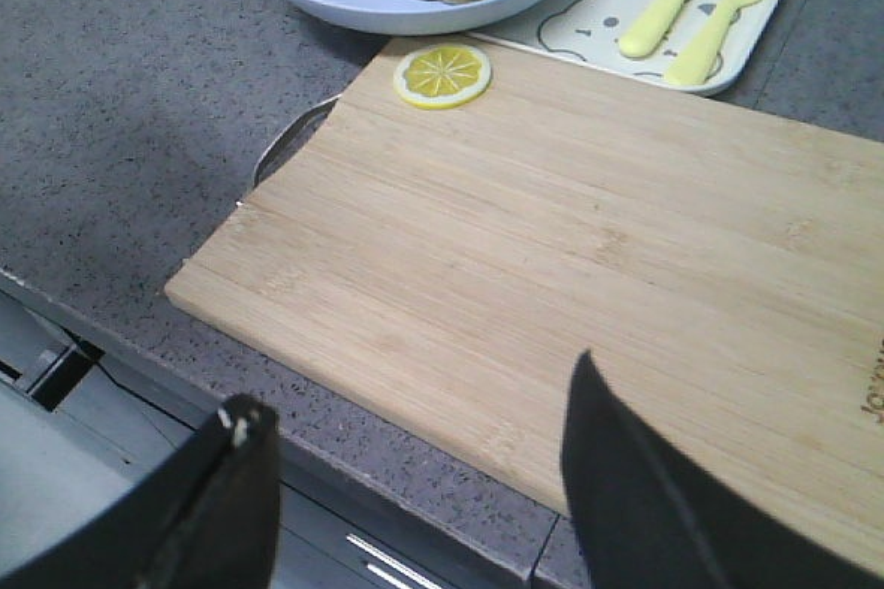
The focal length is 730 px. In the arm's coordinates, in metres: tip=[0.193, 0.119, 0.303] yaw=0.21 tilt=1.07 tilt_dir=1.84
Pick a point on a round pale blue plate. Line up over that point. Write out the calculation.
Round pale blue plate: pixel (430, 15)
Spot straight below the gripper: below the image
Gap right in the image ≈ -0.002 m
Gap up in the image ≈ 0.331 m
Image right, in the arm's axes = (cos(yaw), sin(yaw)) = (cos(0.21), sin(0.21)) = (0.978, 0.208)
Image up, in the arm's axes = (-sin(yaw), cos(yaw)) = (-0.208, 0.978)
Move = gap right · image right + gap up · image up = -0.002 · (0.978, 0.208) + 0.331 · (-0.208, 0.978) = (-0.071, 0.323) m
Target = tip + move = (0.193, 0.119) + (-0.071, 0.323) = (0.122, 0.442) m
Length of the move = √((-0.071)² + 0.323²) = 0.331 m
Already lined up (within 0.02 m)? 0.331 ≥ 0.02, so no
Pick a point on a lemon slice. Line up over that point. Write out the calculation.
Lemon slice: pixel (440, 75)
Spot straight below the gripper: below the image
Gap right in the image ≈ 0.001 m
Gap up in the image ≈ 0.310 m
Image right, in the arm's axes = (cos(yaw), sin(yaw)) = (cos(0.21), sin(0.21)) = (0.978, 0.208)
Image up, in the arm's axes = (-sin(yaw), cos(yaw)) = (-0.208, 0.978)
Move = gap right · image right + gap up · image up = 0.001 · (0.978, 0.208) + 0.310 · (-0.208, 0.978) = (-0.064, 0.303) m
Target = tip + move = (0.193, 0.119) + (-0.064, 0.303) = (0.129, 0.422) m
Length of the move = √((-0.064)² + 0.303²) = 0.310 m
Already lined up (within 0.02 m)? 0.310 ≥ 0.02, so no
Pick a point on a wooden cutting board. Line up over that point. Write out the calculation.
Wooden cutting board: pixel (430, 262)
Spot straight below the gripper: below the image
Gap right in the image ≈ -0.012 m
Gap up in the image ≈ 0.174 m
Image right, in the arm's axes = (cos(yaw), sin(yaw)) = (cos(0.21), sin(0.21)) = (0.978, 0.208)
Image up, in the arm's axes = (-sin(yaw), cos(yaw)) = (-0.208, 0.978)
Move = gap right · image right + gap up · image up = -0.012 · (0.978, 0.208) + 0.174 · (-0.208, 0.978) = (-0.048, 0.168) m
Target = tip + move = (0.193, 0.119) + (-0.048, 0.168) = (0.145, 0.287) m
Length of the move = √((-0.048)² + 0.168²) = 0.175 m
Already lined up (within 0.02 m)? 0.175 ≥ 0.02, so no
